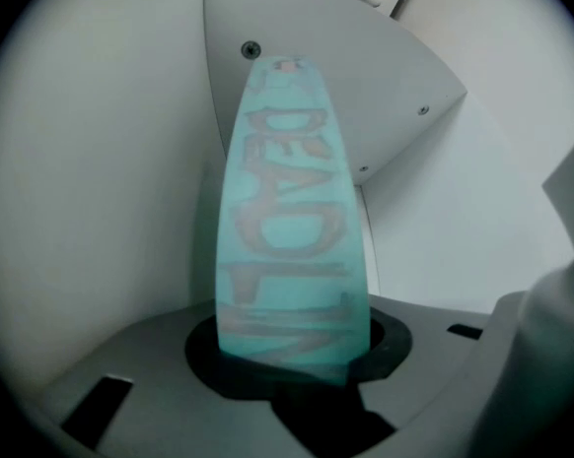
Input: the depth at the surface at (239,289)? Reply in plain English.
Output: It's about 2.7 inches away.
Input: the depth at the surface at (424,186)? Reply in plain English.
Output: It's about 5.8 inches away.
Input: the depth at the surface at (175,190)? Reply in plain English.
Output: It's about 2.6 inches away.
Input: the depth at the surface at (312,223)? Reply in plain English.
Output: It's about 2.8 inches away.
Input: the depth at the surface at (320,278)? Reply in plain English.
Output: It's about 2.7 inches away.
